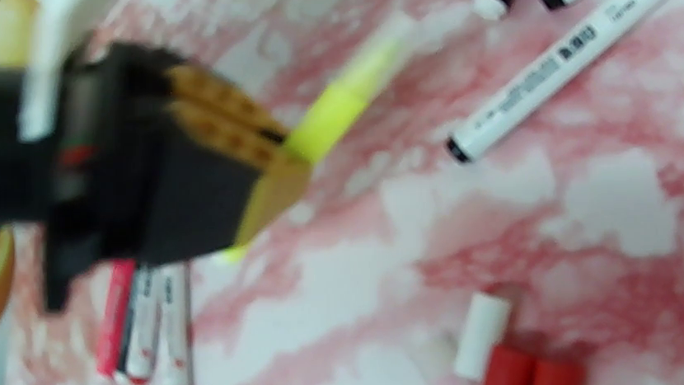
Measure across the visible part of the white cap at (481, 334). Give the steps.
True size ≈ 3.3 cm
Endpoints: (467, 380), (495, 294)
Apparent size = √((495 - 467)² + (380 - 294)²) = 90 px
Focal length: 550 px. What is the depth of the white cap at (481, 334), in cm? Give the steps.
Distance = focal length × true size / apparent size = 550 × 3.3 / 90 = 20.2 cm
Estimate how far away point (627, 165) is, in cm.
18.4
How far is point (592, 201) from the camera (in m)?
0.191
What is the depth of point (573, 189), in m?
0.197
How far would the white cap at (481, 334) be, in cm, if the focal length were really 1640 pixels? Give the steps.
Distance = focal length × true size / apparent size = 1640 × 3.3 / 90 = 60.1 cm
